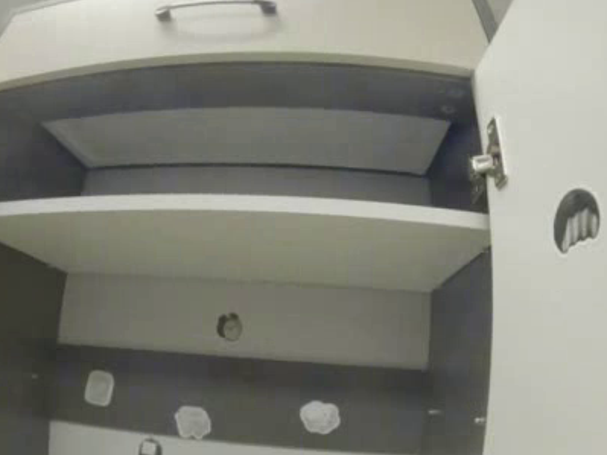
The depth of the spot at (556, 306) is 263 mm.
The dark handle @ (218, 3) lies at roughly 472 mm from the camera.
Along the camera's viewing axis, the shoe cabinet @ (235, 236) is 481 mm out.
